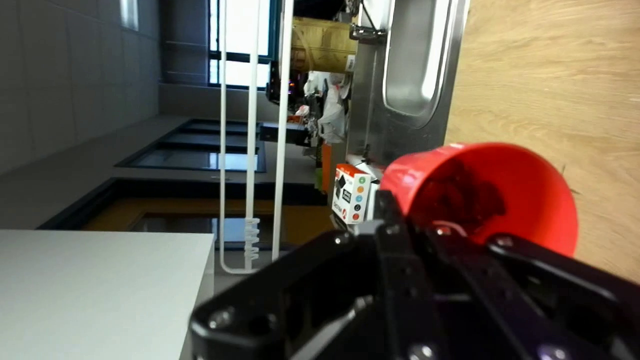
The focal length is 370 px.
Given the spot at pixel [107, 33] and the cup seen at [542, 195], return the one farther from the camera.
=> The spot at pixel [107, 33], I'd say.
